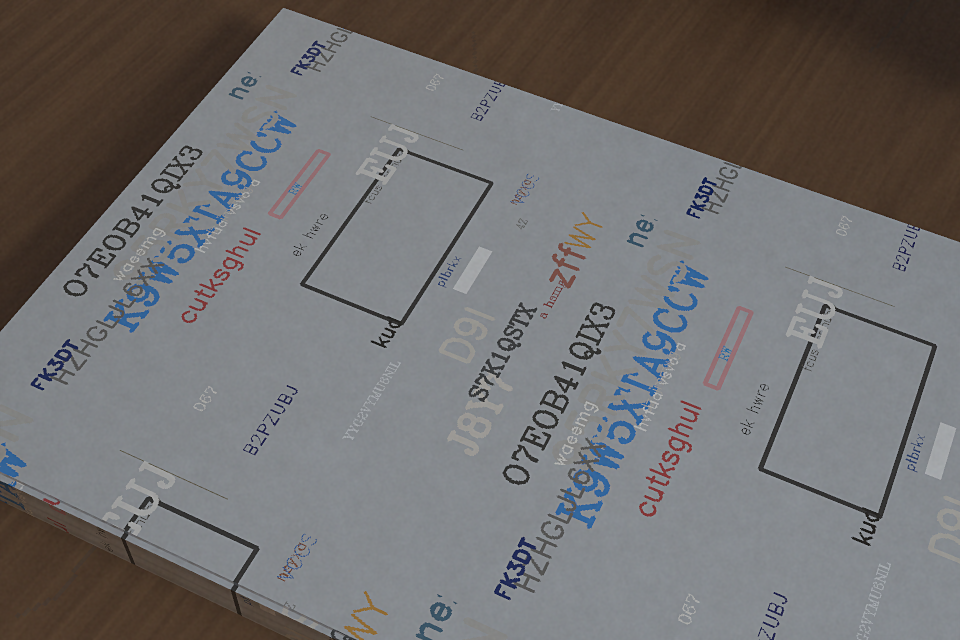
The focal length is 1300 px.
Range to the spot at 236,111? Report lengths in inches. 10.4 in
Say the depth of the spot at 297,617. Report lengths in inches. 7.9 in
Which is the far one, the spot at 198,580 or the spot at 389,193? the spot at 389,193
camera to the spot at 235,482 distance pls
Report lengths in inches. 8.4 in
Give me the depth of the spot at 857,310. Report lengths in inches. 9.3 in
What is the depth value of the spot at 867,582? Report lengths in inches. 8.1 in
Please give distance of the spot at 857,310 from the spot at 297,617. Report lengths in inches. 4.5 in
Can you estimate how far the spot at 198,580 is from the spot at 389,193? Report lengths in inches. 3.3 in
